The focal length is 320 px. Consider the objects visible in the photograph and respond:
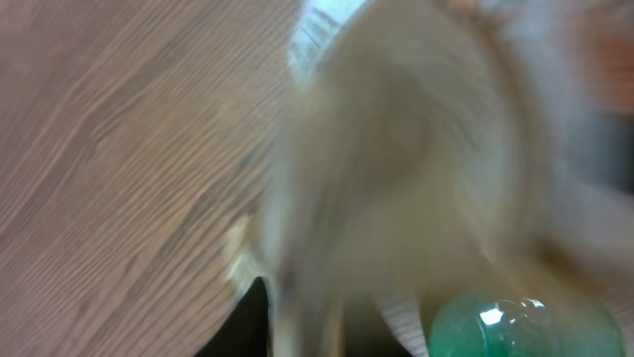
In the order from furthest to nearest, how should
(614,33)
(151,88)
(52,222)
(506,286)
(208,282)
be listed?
(52,222) > (208,282) > (151,88) > (506,286) > (614,33)

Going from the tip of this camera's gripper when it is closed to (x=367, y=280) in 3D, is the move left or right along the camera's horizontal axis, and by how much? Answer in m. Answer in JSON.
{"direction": "right", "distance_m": 0.035}

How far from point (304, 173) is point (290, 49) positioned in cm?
7.7

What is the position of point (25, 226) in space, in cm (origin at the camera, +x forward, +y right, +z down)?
(27.3, -24.8, 4.2)

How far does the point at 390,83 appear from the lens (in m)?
0.185

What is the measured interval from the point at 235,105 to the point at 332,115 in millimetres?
65

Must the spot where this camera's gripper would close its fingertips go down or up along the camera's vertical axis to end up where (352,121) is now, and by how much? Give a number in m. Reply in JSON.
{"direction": "up", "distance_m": 0.068}

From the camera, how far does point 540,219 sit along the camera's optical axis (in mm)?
182

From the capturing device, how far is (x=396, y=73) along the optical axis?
0.603 ft

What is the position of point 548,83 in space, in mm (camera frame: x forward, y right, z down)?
(168, 124, -49)

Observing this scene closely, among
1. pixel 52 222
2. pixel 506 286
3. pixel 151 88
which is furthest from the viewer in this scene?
pixel 52 222

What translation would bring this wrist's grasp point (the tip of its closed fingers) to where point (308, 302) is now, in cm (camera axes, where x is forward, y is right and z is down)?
(13.2, -0.4, 5.4)

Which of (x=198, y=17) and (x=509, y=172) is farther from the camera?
(x=198, y=17)

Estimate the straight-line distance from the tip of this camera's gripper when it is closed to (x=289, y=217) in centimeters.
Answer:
12.3

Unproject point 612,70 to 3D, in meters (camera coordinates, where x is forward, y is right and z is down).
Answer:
(0.163, 0.153, -0.054)

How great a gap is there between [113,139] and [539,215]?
28.7 centimetres

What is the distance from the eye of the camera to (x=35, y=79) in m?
0.241

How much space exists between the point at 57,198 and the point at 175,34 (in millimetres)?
170

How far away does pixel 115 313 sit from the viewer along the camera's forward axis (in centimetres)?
27.1

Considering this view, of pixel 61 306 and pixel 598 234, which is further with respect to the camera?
pixel 61 306

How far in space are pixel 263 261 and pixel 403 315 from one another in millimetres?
102

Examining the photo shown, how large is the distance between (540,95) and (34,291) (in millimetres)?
416

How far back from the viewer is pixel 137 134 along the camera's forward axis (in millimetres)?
232

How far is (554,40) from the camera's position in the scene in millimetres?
164

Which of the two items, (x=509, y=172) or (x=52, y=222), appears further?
(x=52, y=222)

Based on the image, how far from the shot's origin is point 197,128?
8.67 inches

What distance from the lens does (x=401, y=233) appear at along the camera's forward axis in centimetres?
20.1
